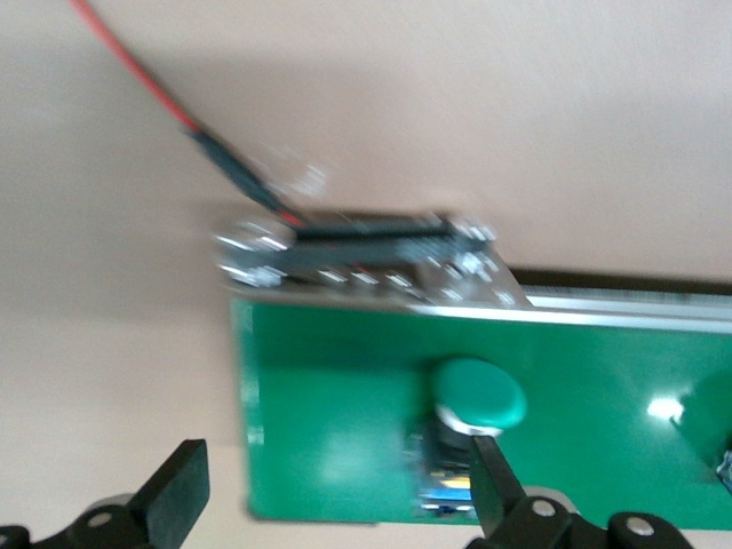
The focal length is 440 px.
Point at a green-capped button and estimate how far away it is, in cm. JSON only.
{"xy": [476, 394], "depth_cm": 19.8}
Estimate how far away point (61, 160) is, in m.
0.224
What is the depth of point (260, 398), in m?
0.217
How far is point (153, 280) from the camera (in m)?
0.259
